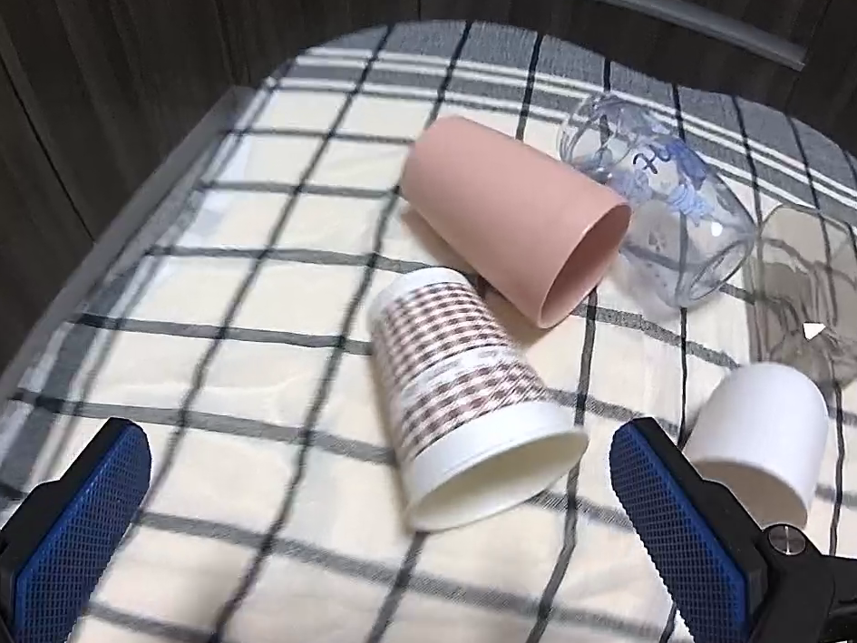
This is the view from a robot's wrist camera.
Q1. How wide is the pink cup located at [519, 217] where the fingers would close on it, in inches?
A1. 2.6 inches

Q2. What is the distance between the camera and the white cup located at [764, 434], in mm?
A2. 169 millimetres

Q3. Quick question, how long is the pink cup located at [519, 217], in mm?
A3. 121 millimetres

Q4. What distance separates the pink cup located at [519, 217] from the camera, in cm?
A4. 23.9 centimetres

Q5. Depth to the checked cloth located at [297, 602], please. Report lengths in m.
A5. 0.192 metres

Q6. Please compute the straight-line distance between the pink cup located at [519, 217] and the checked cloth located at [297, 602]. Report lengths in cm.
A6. 18.9 centimetres

